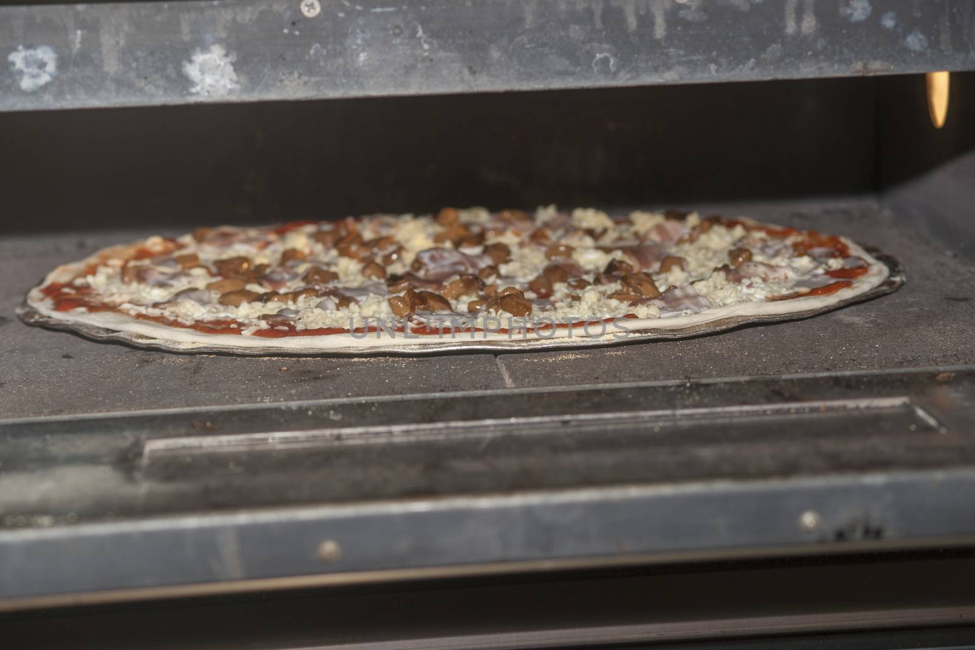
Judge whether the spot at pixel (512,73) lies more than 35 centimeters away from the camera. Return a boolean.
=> true
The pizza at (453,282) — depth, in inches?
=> It's about 23.7 inches away.
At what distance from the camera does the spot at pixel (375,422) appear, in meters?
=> Approximately 0.481 meters.
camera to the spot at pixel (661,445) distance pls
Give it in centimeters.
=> I'd estimate 46.1 centimeters.
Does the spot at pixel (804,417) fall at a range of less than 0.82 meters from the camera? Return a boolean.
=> true
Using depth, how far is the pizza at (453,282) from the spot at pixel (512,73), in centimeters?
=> roughly 11.6 centimeters
